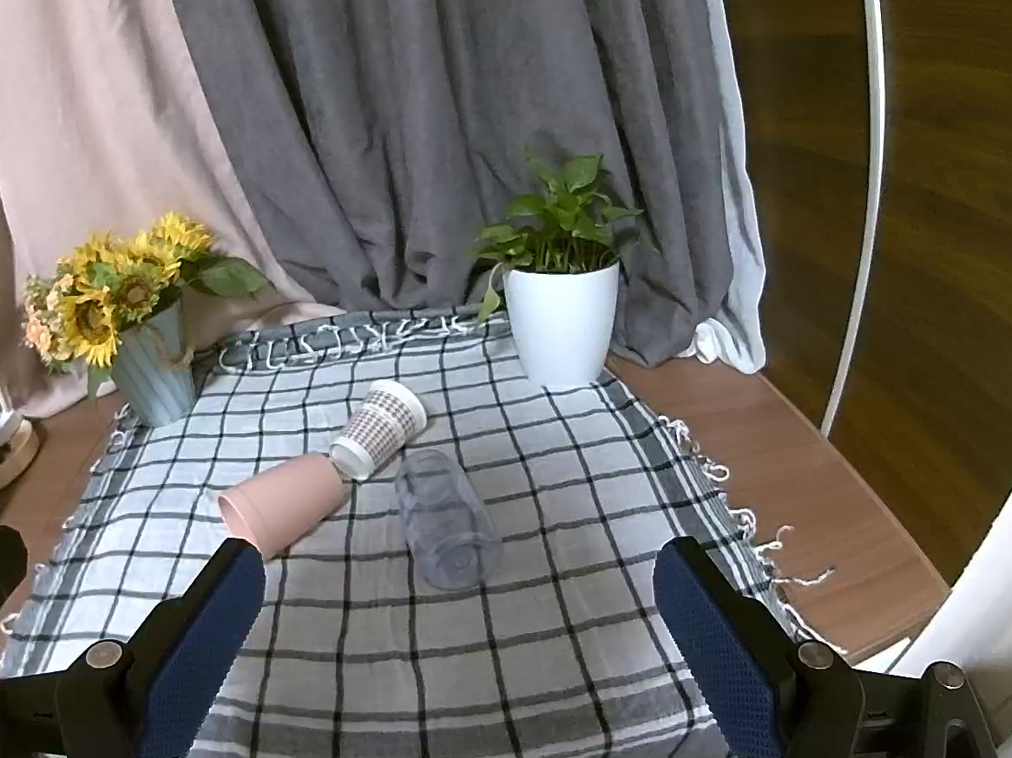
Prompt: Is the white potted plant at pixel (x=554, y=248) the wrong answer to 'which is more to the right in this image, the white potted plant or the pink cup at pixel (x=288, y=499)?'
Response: No

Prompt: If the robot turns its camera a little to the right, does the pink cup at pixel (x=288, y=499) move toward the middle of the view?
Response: No

